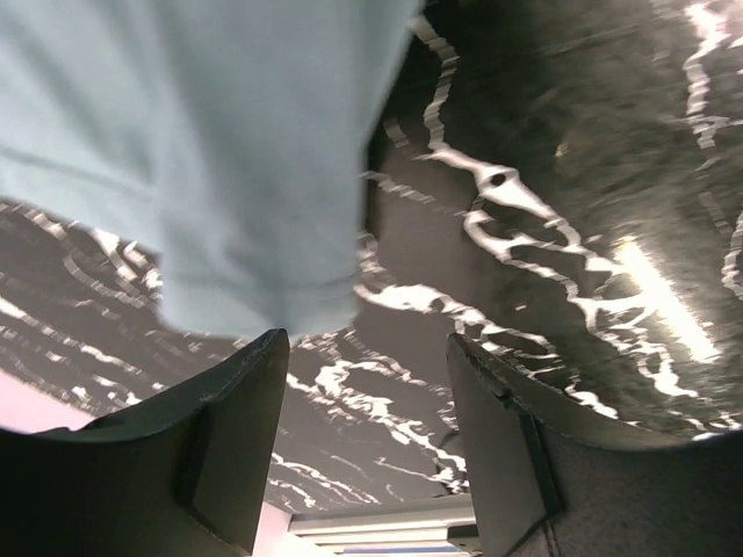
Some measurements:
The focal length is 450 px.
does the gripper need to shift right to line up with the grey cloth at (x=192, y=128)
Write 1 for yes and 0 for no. 0
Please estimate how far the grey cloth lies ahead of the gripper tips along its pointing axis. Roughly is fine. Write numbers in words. twenty-six millimetres
